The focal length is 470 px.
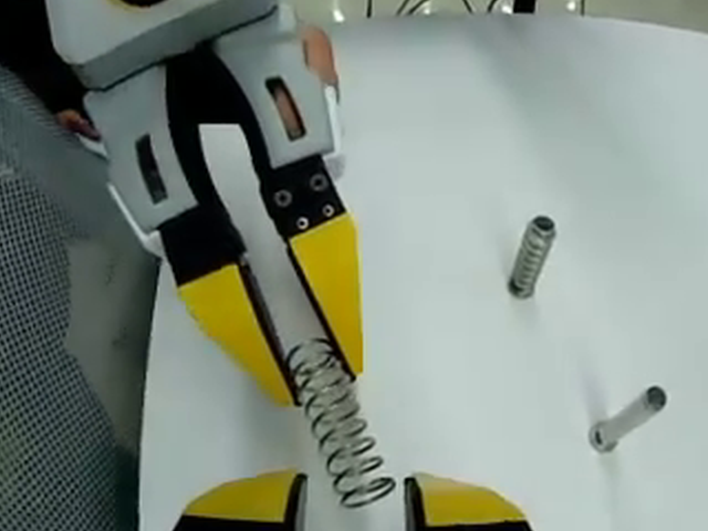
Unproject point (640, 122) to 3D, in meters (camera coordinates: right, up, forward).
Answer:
(0.265, 0.133, 0.361)

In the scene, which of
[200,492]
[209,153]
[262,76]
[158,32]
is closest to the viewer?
[158,32]

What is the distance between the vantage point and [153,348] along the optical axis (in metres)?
0.259

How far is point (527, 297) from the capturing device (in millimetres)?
264

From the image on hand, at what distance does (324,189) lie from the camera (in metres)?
0.145

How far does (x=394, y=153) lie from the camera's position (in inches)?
13.59

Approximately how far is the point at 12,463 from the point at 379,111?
0.361m

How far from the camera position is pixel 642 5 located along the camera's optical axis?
8.088ft

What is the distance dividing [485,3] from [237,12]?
2741 millimetres

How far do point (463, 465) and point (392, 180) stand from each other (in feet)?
0.651

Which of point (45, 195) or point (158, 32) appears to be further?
point (45, 195)

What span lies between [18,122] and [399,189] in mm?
254

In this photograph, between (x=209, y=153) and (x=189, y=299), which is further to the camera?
(x=209, y=153)

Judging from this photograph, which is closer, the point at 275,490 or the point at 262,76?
the point at 275,490

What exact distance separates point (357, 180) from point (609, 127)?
0.233 metres

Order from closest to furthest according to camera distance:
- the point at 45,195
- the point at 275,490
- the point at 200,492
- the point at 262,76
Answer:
the point at 275,490, the point at 262,76, the point at 200,492, the point at 45,195

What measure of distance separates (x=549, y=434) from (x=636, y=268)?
0.133 m

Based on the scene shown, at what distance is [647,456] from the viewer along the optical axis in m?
0.199

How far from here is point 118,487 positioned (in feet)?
0.745

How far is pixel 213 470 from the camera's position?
0.215 metres

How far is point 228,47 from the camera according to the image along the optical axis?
152 millimetres

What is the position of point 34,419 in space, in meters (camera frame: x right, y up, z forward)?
(-0.165, -0.079, 0.191)

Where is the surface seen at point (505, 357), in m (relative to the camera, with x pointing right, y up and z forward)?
(0.083, -0.050, 0.243)
